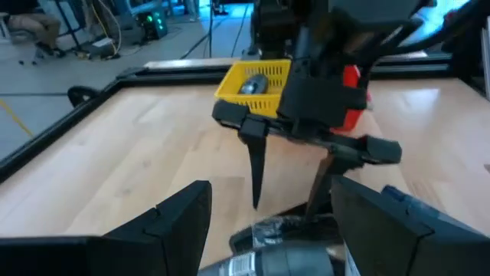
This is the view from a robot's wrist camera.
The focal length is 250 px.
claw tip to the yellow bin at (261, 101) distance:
276 mm.
